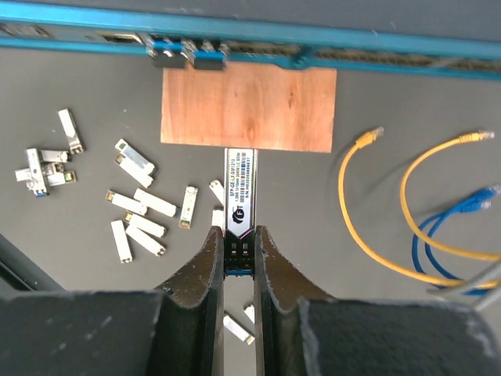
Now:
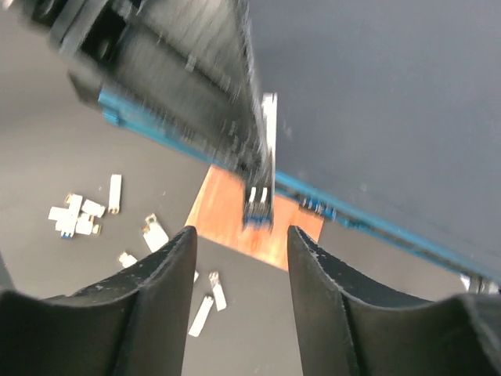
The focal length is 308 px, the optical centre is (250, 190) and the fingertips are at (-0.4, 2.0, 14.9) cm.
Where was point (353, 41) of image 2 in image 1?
out of view
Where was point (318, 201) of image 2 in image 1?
[184, 40]
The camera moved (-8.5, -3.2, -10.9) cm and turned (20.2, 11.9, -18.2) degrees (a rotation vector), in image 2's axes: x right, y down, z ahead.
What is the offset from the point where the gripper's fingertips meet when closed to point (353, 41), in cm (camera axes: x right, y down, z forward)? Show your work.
Match in image 1: out of view, so can't triangulate
Estimated depth ≈ 24.8 cm
Right of the camera ≈ 8.4 cm
Down from the camera ≈ -12.2 cm
Offset = (right, down, depth) − fingertips = (8.4, -12.2, 24.8) − (-0.4, 2.0, 14.9) = (8.8, -14.2, 9.9) cm
Between the fingers? no
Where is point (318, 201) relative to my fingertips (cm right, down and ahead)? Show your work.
Match in image 1: (184, 40)
Lens distortion: small
Corrected for the turn = (184, 40) rotated by (-20.2, -11.9, 18.2) degrees = (157, 132)
Parallax in x = 157 − 318 = -161 px
Pixels from centre = 157 − 250 = -93 px
Depth = (focal length × move right − pixels from centre × move ahead) / parallax = (308 × (-8.5) − (-93) × (-10.9)) / (-161) = (-2618 − 1013.7) / (-161) = -3631.7 / (-161) = 22.6 cm
Right of the camera = (x − centre x) × depth / focal length = (318 − 250) × 22.6 / 308 = 5.0 cm
Down from the camera = (y − centre y) × depth / focal length = (201 − 190) × 22.6 / 308 = 0.8 cm
Offset = (right, down, depth) − fingertips = (5.0, 0.8, 22.6) − (-0.4, 2.0, 14.9) = (5.4, -1.2, 7.7) cm
Between the fingers? no
